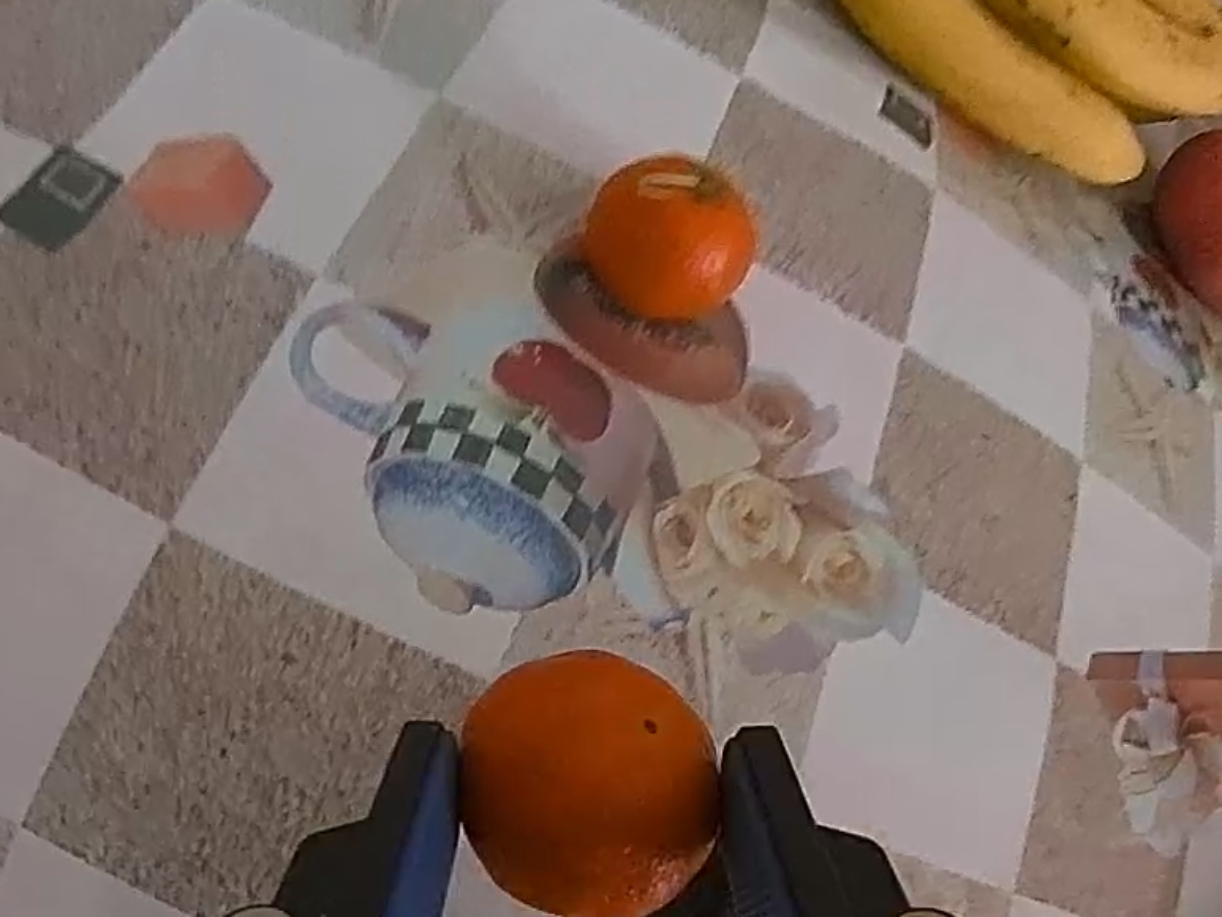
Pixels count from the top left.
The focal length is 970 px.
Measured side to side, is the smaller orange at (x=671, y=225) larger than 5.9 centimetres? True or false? False
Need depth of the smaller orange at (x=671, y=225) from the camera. The estimated depth of the smaller orange at (x=671, y=225) from the camera is 7.7 inches.
